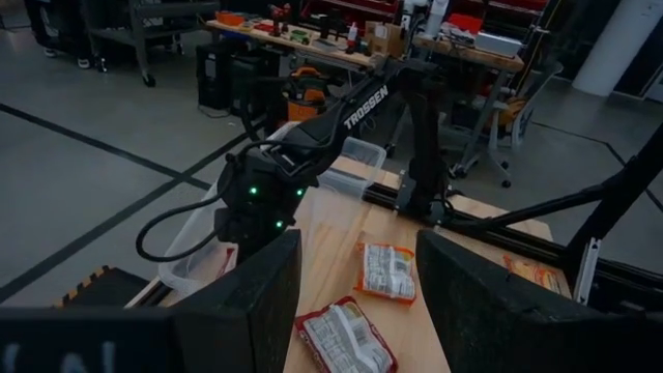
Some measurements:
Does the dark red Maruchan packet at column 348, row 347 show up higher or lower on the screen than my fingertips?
lower
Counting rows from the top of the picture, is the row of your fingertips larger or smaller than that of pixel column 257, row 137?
larger
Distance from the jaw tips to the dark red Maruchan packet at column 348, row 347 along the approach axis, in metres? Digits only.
0.295
